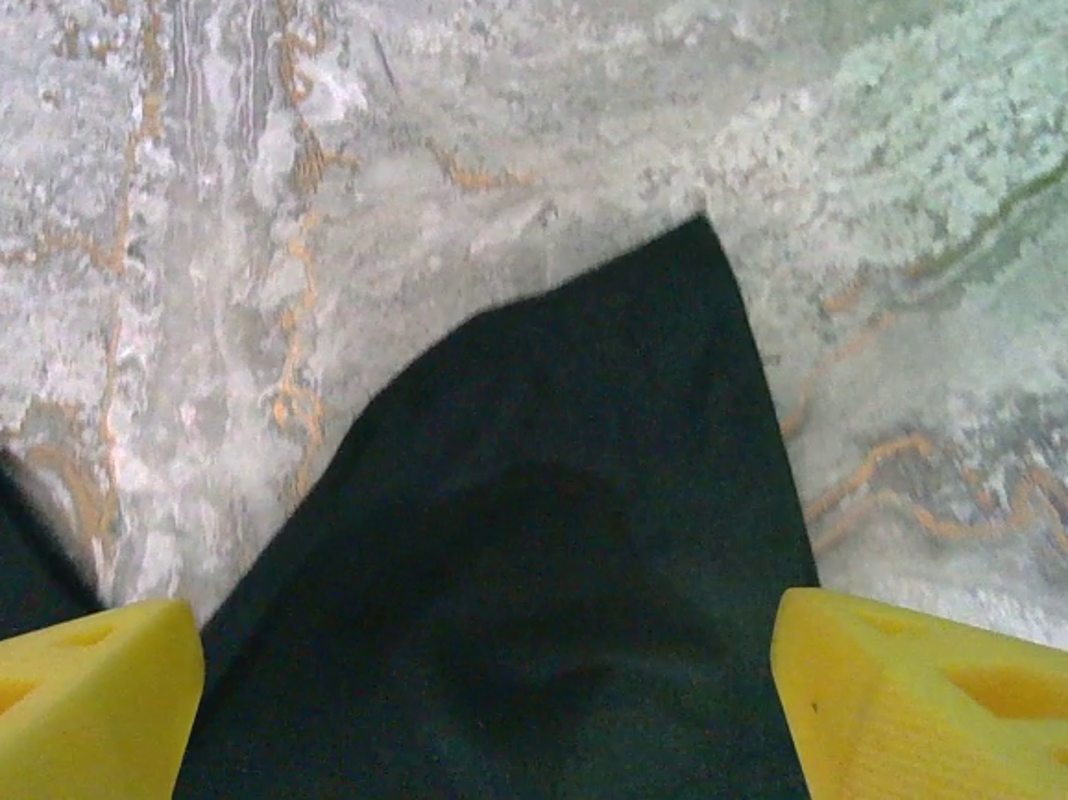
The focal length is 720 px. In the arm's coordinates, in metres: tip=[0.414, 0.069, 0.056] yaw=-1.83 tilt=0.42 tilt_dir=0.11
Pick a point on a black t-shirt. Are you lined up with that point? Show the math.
Black t-shirt: at (570, 560)
Going straight down, the gripper lands at: (518, 545)
Error right in the image ≈ 0.009 m
Error up in the image ≈ -0.002 m
Image right, in the arm's axes = (cos(yaw), sin(yaw)) = (cos(-1.83), sin(-1.83)) = (-0.256, -0.967)
Image up, in the arm's axes = (-sin(yaw), cos(yaw)) = (0.967, -0.256)
Move = error right × image right + error up × image up = 0.009 × (-0.256, -0.967) + (-0.002) × (0.967, -0.256) = (-0.004, -0.008) m
Goal = tip + move = (0.414, 0.069) + (-0.004, -0.008) = (0.410, 0.061) m
Distance to move = √((-0.004)² + (-0.008)²) = 0.009 m
Lined up (within 0.02 m)? 0.009 < 0.02, so yes
